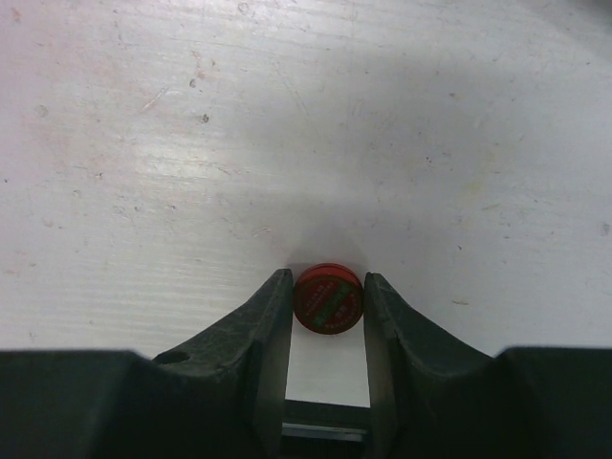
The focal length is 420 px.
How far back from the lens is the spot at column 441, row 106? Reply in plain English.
From the viewpoint of this photo, the spot at column 441, row 106 is 12.8cm away.
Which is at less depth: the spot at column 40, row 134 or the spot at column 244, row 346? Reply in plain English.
Between the spot at column 40, row 134 and the spot at column 244, row 346, the lens is nearest to the spot at column 244, row 346.
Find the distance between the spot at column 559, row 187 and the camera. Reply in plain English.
The estimated depth of the spot at column 559, row 187 from the camera is 13.5cm.
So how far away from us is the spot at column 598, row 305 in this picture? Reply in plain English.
The spot at column 598, row 305 is at a depth of 15.1cm.
